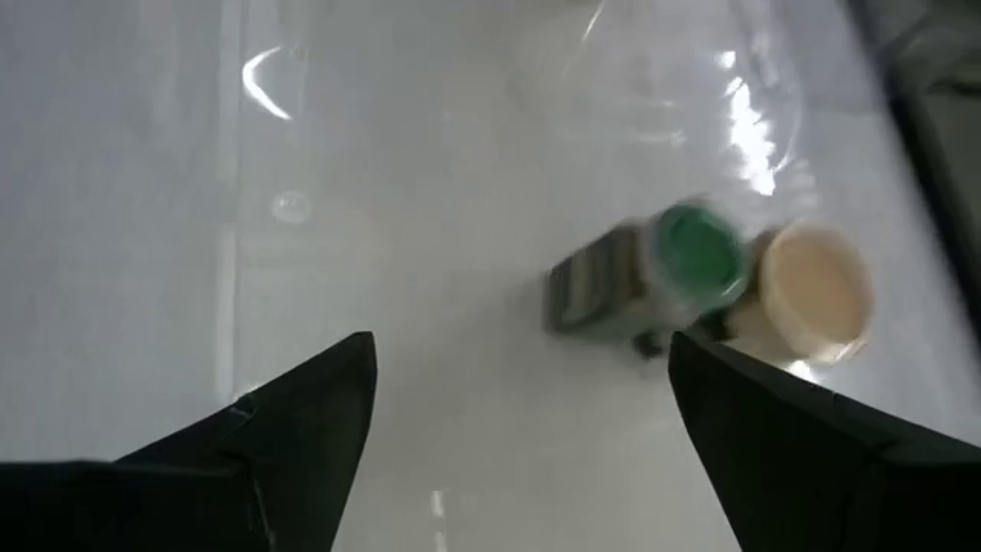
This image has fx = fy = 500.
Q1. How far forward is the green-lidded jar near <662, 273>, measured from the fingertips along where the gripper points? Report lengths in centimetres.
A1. 8.6

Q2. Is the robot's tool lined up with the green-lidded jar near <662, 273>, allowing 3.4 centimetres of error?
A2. No

